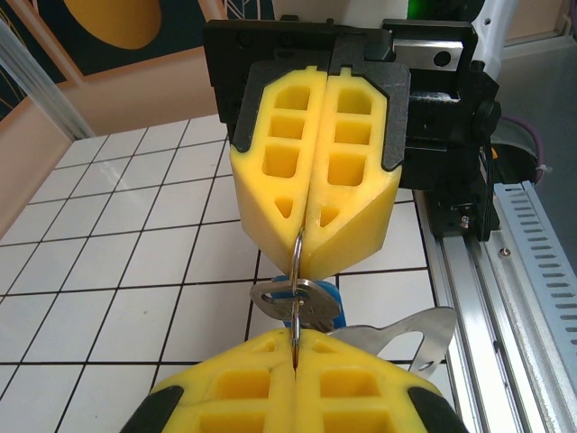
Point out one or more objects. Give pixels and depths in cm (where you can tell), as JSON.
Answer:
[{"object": "thin keyring", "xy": [296, 262]}, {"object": "key", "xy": [306, 302], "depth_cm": 10.2}]

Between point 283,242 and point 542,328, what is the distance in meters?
0.34

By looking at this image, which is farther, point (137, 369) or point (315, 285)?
point (137, 369)

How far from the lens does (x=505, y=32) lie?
1.098 ft

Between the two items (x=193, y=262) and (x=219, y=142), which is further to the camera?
(x=219, y=142)

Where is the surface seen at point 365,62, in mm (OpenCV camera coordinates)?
(26, -51, 117)

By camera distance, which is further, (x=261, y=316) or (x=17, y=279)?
(x=17, y=279)

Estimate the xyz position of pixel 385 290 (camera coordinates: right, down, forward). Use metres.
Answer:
(0.106, 0.077, 0.381)

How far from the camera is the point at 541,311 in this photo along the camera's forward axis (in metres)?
0.33

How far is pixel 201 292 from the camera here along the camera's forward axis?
1.454 feet

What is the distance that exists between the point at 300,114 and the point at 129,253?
483 mm

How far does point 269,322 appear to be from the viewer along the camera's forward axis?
39.3 centimetres

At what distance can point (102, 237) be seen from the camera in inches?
22.07

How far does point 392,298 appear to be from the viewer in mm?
374

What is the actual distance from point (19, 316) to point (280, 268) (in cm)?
55.4

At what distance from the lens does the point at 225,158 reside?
0.61 metres

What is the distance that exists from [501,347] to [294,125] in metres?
0.32

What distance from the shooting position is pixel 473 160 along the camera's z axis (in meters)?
0.41
